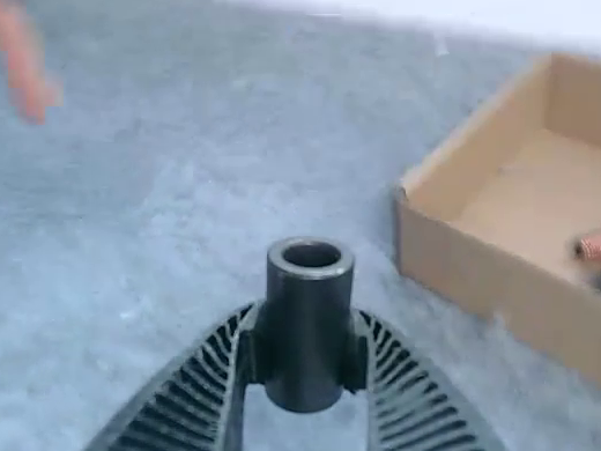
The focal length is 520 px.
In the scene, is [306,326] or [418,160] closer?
[306,326]

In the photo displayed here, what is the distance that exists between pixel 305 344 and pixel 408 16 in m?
0.41

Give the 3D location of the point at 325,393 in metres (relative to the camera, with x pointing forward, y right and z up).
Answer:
(0.119, 0.006, -0.038)

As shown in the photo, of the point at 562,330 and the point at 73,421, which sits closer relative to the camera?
the point at 562,330

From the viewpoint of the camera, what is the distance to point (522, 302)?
0.660 feet

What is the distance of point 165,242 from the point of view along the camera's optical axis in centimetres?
28.9

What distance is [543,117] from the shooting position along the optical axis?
0.31m

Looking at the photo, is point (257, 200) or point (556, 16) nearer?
point (257, 200)

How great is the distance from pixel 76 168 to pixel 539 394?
0.981 feet

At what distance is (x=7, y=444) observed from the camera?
0.22 m

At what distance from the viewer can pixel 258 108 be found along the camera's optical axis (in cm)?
37.9

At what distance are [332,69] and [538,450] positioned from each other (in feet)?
1.01

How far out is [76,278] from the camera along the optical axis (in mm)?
277

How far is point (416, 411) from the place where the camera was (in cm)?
9.0

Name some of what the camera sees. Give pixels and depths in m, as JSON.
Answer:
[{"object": "sleeve", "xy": [308, 298], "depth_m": 0.107}]

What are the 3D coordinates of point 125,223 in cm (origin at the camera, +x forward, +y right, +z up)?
(30.3, -9.9, 0.1)

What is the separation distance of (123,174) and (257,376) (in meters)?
0.25

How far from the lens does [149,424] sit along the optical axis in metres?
0.09
